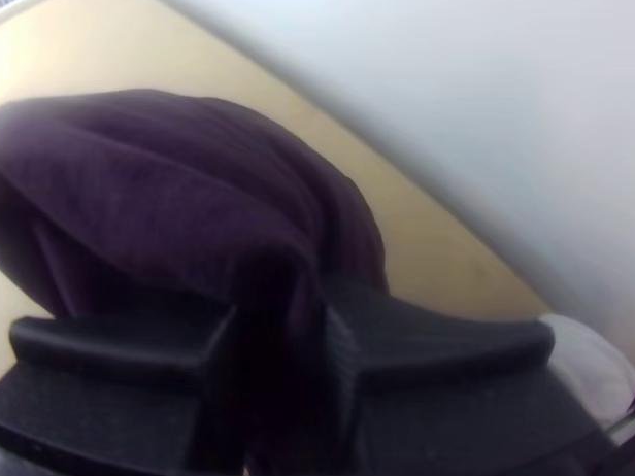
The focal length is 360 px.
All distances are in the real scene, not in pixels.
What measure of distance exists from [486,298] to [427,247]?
101 mm

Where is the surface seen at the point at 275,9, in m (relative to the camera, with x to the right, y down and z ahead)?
(-0.064, -0.378, 0.499)

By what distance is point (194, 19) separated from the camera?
627 mm

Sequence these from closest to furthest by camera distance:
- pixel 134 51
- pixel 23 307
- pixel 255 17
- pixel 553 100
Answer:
pixel 23 307 → pixel 553 100 → pixel 134 51 → pixel 255 17

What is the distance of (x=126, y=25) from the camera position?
0.437 metres

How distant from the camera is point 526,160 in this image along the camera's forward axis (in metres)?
0.418

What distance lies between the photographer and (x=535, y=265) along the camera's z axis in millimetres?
511

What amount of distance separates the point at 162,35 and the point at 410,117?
0.407m

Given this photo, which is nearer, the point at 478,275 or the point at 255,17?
the point at 478,275

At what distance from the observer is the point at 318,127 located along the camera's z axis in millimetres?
436

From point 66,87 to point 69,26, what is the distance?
0.573ft

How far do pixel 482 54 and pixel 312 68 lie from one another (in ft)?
0.957

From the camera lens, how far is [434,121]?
474 mm

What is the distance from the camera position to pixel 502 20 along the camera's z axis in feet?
1.018

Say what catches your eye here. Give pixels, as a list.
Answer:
- bunched t-shirt (171, 195)

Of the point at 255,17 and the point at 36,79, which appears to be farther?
the point at 255,17

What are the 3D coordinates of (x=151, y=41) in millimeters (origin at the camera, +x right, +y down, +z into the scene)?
(-251, -293, 433)

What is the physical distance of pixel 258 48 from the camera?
585 millimetres
